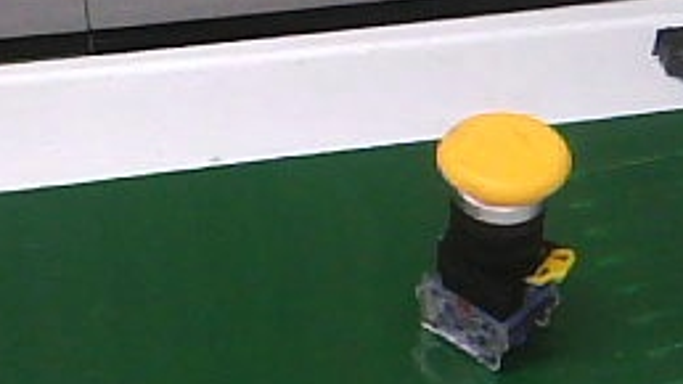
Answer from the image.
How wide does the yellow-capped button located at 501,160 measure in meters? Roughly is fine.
0.04 metres
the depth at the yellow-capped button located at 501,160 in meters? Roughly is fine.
0.36 metres
